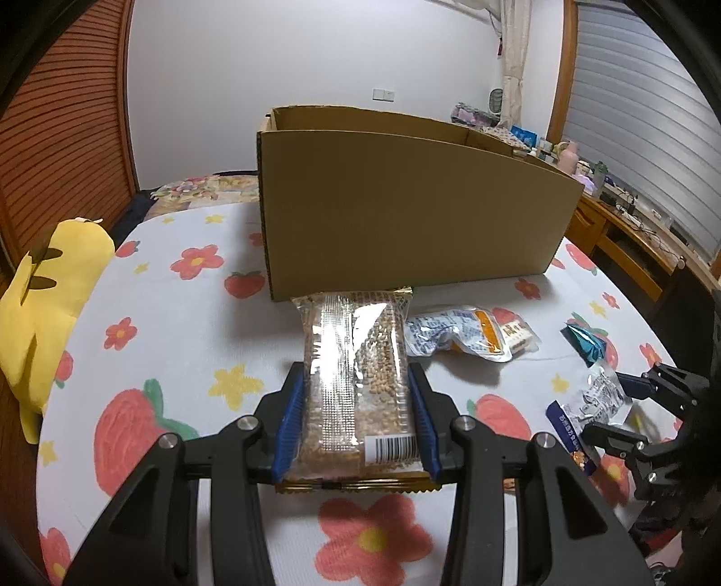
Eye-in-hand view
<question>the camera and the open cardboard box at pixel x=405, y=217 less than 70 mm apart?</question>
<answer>no</answer>
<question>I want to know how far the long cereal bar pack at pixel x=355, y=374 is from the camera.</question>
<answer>Somewhere near 107 mm.</answer>
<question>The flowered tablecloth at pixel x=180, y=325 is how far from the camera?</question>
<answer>171 mm, roughly.</answer>
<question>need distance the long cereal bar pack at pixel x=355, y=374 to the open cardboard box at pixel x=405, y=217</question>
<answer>approx 113 mm</answer>
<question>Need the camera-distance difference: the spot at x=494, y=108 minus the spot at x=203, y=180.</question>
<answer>Roughly 700 mm.</answer>
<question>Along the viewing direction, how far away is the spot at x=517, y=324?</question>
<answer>190 mm from the camera.</answer>
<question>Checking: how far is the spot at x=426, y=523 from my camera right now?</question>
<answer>I'd estimate 98 mm.</answer>
